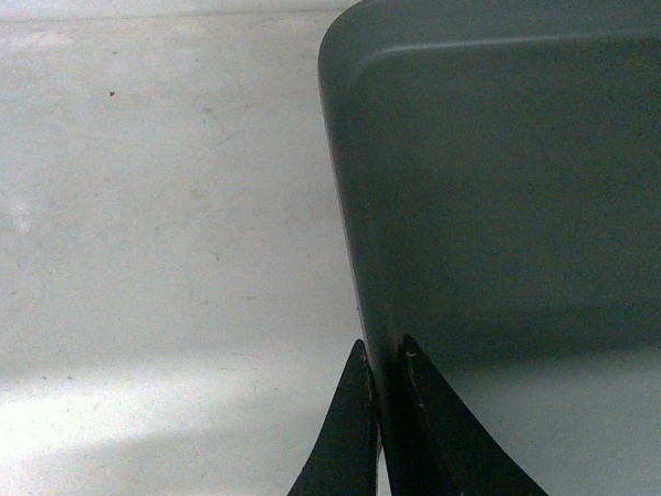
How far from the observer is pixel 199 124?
218 mm

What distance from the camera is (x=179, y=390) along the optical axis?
5.98 inches

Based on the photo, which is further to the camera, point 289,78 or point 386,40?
point 289,78

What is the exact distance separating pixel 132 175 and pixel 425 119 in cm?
13.3

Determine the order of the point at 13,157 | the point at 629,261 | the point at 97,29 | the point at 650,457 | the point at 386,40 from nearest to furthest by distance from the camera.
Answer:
1. the point at 650,457
2. the point at 629,261
3. the point at 386,40
4. the point at 13,157
5. the point at 97,29

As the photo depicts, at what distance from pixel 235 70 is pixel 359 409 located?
207mm

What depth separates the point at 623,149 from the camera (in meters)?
0.135

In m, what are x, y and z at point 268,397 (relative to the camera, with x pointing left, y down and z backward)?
(0.021, 0.050, -0.149)

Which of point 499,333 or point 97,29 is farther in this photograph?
point 97,29

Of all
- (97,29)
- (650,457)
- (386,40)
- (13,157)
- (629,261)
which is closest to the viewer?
(650,457)

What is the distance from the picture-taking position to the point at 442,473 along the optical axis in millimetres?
67

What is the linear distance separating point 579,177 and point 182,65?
20.0 centimetres

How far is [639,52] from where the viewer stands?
0.501 feet

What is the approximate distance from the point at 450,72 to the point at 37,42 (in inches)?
8.81

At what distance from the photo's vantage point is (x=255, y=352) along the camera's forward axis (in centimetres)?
15.6

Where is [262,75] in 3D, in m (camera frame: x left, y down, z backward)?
(0.035, -0.089, -0.230)

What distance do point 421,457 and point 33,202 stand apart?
19.4 centimetres

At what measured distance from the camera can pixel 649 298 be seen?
110mm

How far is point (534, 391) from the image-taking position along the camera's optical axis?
0.100 m

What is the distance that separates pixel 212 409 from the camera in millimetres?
148

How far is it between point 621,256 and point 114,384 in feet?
0.531

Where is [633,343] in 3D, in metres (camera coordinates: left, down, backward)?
(-0.074, 0.023, -0.106)

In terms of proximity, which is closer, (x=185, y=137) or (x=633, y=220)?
(x=633, y=220)
